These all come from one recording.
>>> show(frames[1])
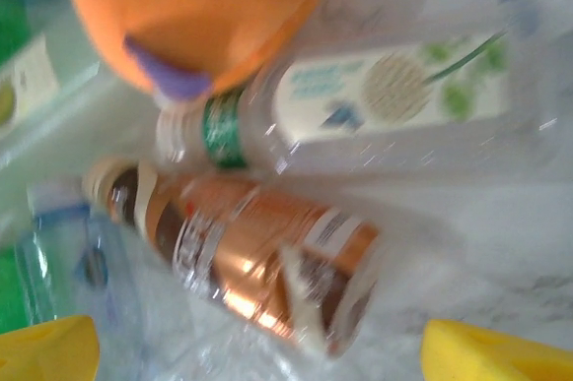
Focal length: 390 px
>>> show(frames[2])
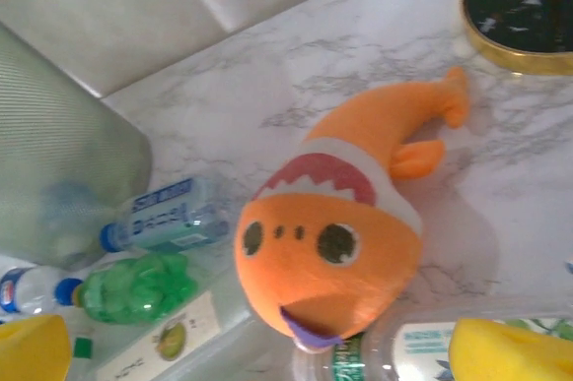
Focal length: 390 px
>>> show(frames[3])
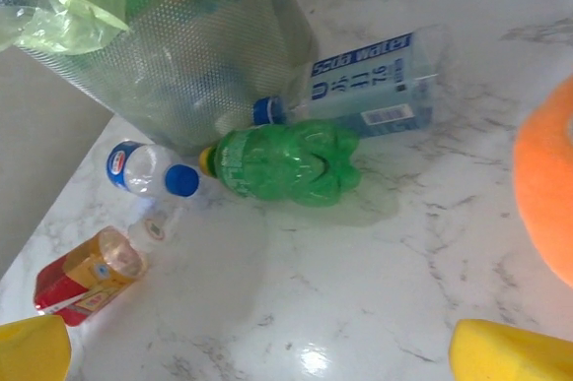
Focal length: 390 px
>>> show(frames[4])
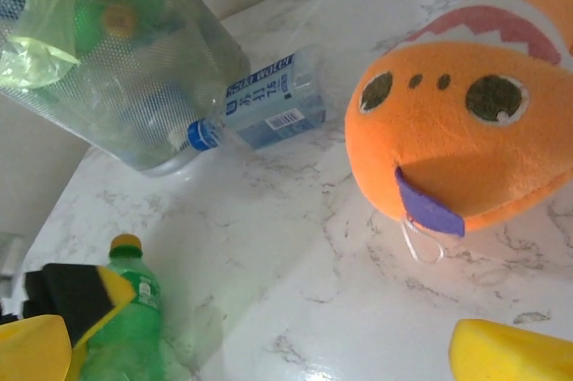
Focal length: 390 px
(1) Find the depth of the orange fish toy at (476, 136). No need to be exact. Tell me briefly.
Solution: Close to 16 centimetres.
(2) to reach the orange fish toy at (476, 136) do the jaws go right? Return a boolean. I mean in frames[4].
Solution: true
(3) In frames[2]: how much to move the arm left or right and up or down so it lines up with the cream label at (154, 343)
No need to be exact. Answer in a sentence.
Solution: I'd say 8 centimetres left and 15 centimetres down.
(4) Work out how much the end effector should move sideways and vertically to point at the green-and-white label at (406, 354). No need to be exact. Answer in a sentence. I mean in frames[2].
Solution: Go 7 centimetres right and 9 centimetres down.
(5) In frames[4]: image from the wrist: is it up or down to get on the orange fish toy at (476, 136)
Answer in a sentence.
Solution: Move up in the image.
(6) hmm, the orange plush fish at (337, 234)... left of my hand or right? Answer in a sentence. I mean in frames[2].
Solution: The answer is right.
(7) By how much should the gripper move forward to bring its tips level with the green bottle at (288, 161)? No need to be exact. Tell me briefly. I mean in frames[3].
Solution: Approximately 18 centimetres.
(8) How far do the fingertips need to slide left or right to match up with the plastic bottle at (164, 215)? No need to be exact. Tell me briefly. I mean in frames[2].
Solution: Roughly 9 centimetres left.
